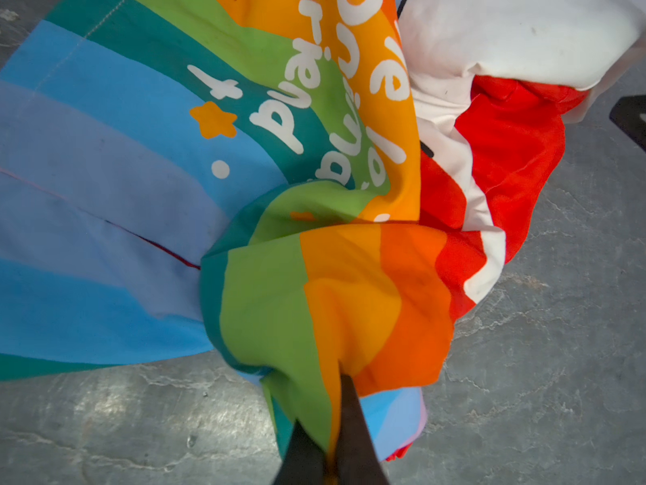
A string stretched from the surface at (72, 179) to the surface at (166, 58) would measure three inches.
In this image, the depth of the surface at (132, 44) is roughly six inches.
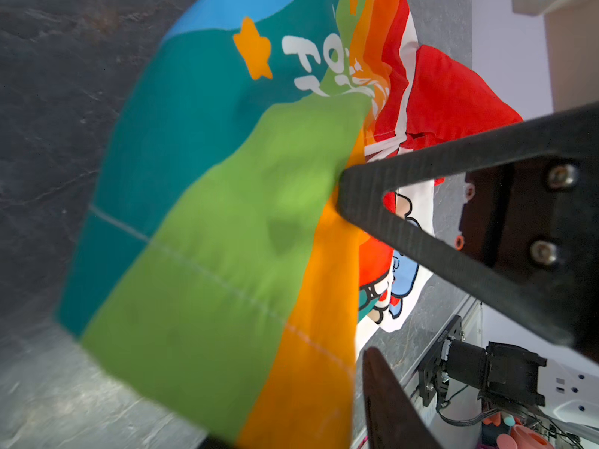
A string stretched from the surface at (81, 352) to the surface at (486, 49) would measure thirty-two inches.
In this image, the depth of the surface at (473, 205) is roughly four inches.
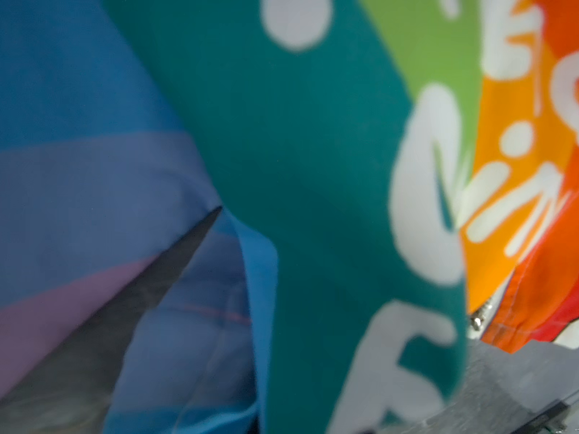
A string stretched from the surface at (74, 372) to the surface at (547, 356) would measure seventeen inches.
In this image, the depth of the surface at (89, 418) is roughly four inches.
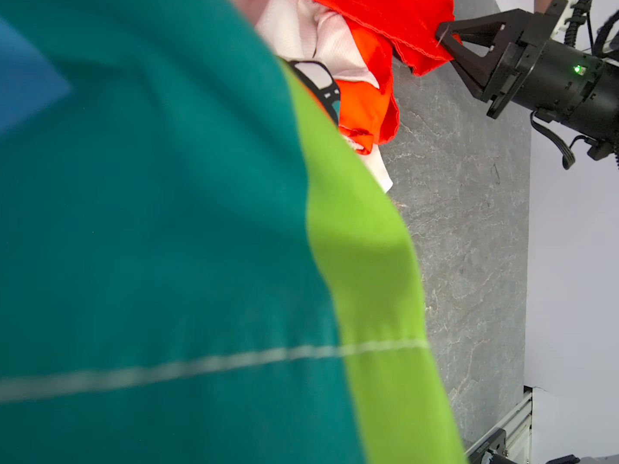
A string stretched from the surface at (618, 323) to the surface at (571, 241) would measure seven inches.
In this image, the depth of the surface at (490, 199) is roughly eighteen inches.
